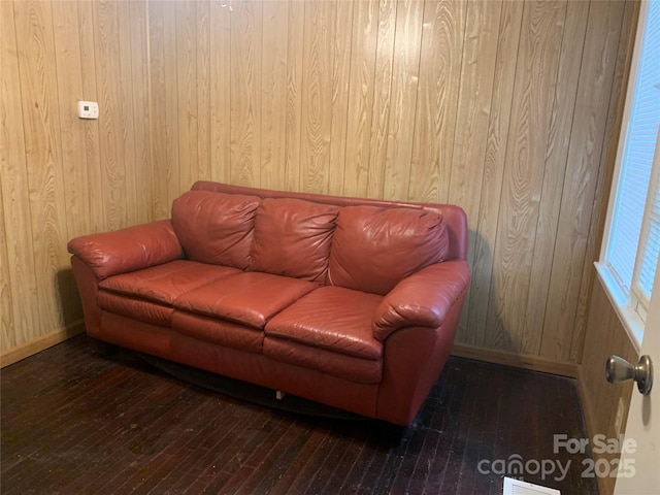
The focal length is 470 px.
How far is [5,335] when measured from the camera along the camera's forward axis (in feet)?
8.44

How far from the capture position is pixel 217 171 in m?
3.35

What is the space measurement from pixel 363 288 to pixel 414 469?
0.95 meters

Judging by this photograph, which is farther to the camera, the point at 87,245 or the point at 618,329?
the point at 87,245

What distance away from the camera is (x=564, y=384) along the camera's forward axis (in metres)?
2.61

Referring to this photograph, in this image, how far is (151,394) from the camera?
2365 millimetres

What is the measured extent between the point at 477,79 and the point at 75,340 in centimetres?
284

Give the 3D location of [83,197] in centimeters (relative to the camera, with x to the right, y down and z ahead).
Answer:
(-155, -31, 296)

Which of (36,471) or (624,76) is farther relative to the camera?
(624,76)

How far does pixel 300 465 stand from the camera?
6.22ft

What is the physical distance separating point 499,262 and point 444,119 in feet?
2.91

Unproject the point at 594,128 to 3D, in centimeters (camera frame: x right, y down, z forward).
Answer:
(137, -62, 246)

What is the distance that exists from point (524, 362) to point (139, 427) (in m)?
2.09

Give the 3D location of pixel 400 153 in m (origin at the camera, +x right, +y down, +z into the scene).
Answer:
(0.43, -0.57, 2.85)

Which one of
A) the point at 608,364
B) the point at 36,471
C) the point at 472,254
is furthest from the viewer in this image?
the point at 472,254

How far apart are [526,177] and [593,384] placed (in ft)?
3.65

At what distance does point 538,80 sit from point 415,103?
2.17ft

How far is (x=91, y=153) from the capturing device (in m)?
2.98

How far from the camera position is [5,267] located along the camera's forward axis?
255 cm

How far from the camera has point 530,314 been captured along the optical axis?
2721 millimetres

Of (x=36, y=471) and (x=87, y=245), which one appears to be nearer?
(x=36, y=471)

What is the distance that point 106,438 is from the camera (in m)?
2.01

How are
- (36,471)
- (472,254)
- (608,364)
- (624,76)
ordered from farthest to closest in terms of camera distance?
(472,254)
(624,76)
(36,471)
(608,364)
